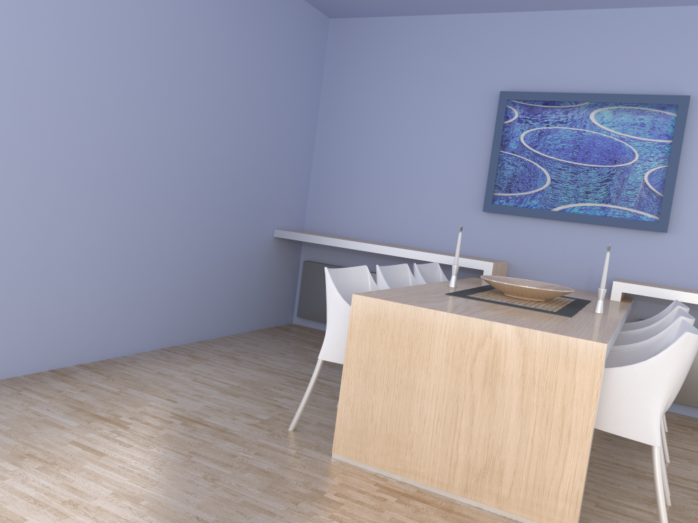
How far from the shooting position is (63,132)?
3.14 meters

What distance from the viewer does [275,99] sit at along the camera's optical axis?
4.72 m

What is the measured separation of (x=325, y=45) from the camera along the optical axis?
206 inches

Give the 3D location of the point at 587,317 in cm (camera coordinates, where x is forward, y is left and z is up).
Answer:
(279, -110, -26)

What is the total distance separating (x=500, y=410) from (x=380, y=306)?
24.5 inches

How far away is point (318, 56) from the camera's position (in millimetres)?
5170

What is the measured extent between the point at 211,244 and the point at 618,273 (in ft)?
9.42

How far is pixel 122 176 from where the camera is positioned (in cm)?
352

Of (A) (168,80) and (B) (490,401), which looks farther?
(A) (168,80)

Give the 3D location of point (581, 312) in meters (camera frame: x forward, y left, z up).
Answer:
(2.92, -1.12, -0.25)

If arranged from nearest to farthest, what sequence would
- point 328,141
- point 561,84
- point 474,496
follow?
point 474,496 → point 561,84 → point 328,141

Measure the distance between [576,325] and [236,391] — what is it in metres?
1.83

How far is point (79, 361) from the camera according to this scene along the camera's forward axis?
345cm

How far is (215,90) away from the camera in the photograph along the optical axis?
4.11 m

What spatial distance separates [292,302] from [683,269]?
307cm

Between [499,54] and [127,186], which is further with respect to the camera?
[499,54]

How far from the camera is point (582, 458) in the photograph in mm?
2140

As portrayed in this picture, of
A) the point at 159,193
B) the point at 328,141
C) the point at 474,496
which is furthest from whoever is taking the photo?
the point at 328,141

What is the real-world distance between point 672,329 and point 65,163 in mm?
3026

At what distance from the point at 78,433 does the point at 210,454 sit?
57cm

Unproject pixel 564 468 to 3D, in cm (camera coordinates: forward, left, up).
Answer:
(217, -77, -74)

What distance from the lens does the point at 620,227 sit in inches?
166

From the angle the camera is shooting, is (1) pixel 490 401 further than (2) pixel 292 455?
No
